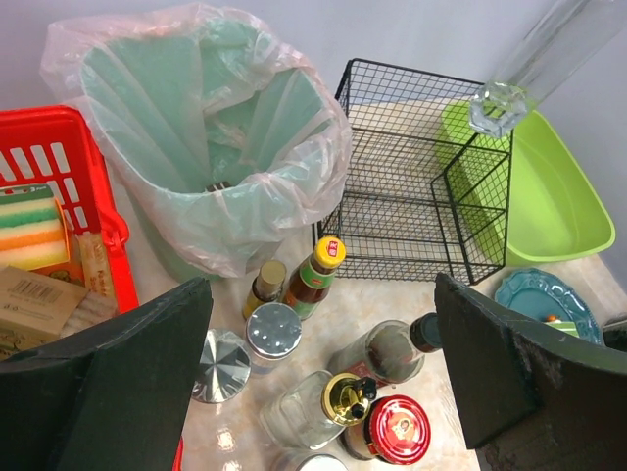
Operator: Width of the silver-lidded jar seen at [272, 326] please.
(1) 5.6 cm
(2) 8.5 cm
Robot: 1
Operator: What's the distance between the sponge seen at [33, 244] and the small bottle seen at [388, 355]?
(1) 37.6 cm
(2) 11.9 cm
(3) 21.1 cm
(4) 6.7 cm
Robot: 1
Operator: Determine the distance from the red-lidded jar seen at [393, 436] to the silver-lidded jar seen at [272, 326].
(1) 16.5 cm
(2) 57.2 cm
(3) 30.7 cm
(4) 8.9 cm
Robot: 1
